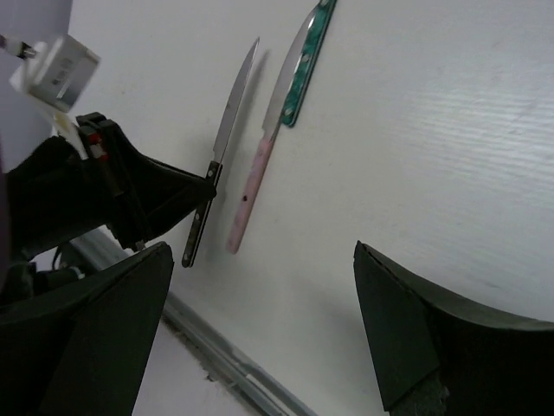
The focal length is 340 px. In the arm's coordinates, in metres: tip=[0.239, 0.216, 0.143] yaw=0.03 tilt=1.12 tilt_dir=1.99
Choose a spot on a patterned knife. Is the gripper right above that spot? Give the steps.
Patterned knife: at (273, 116)
Going straight down, the gripper lands at: (375, 249)
Gap right in the picture ≈ -0.089 m
Gap up in the picture ≈ 0.119 m
Picture right, in the arm's axes = (cos(yaw), sin(yaw)) = (cos(0.03), sin(0.03)) = (1.000, 0.030)
Picture up, in the arm's axes = (-sin(yaw), cos(yaw)) = (-0.030, 1.000)
Move = gap right × picture right + gap up × picture up = -0.089 × (1.000, 0.030) + 0.119 × (-0.030, 1.000) = (-0.093, 0.116) m
Target = tip + move = (0.239, 0.216) + (-0.093, 0.116) = (0.146, 0.332) m
Length of the move = √((-0.093)² + 0.116²) = 0.149 m
Lined up (within 0.02 m)? 0.149 ≥ 0.02, so no
